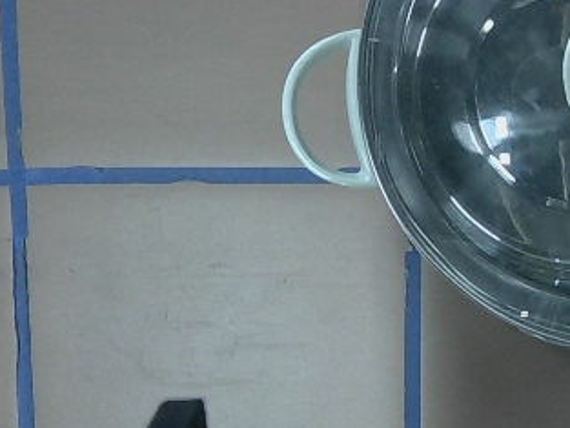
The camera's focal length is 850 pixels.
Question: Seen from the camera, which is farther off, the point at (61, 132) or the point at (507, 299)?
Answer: point at (61, 132)

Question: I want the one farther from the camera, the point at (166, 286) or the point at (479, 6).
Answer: point at (166, 286)

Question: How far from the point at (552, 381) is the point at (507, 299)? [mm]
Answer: 158

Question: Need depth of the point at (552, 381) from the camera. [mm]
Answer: 495

